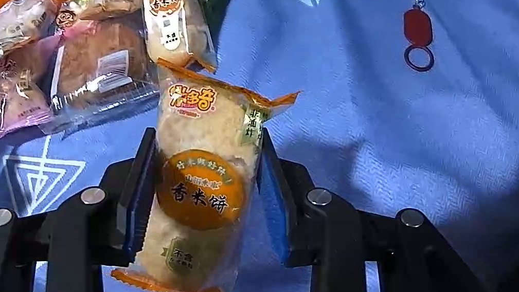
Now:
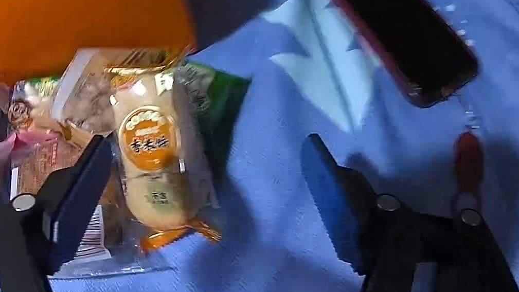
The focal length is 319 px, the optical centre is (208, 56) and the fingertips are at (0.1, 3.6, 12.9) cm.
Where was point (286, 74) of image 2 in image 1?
out of view
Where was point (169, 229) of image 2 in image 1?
[178, 60]
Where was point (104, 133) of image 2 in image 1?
[133, 8]
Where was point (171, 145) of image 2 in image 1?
[180, 0]
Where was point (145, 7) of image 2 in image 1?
out of view
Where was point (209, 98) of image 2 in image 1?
out of view
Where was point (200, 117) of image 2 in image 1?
out of view
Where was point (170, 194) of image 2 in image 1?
[179, 34]
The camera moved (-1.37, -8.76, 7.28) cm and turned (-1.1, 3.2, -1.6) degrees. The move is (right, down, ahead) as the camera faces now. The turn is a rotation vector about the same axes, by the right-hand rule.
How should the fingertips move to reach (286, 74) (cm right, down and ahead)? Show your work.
Same point in image 1: out of view, so can't triangulate
Depth by eye ~ 19.9 cm
Right of the camera = (x - centre x) * depth / focal length = (286 - 208) * 19.9 / 319 = 4.9 cm
Down from the camera = (y - centre y) * depth / focal length = (74 - 56) * 19.9 / 319 = 1.1 cm
From the fingertips = (right, down, depth) - fingertips = (4.9, 1.1, 19.9) - (0.1, 3.6, 12.9) = (4.8, -2.5, 7.0) cm
Is that point where the fingertips would close? no
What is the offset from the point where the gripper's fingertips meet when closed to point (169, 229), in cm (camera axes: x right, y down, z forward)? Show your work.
Same point in image 1: (178, 60)
Lens distortion: too large to triangulate
Depth by eye ~ 14.5 cm
Right of the camera ~ -2.0 cm
Down from the camera ~ 8.9 cm
From the fingertips = (right, down, depth) - fingertips = (-2.0, 8.9, 14.5) - (0.1, 3.6, 12.9) = (-2.1, 5.3, 1.6) cm
Is that point where the fingertips would close? no
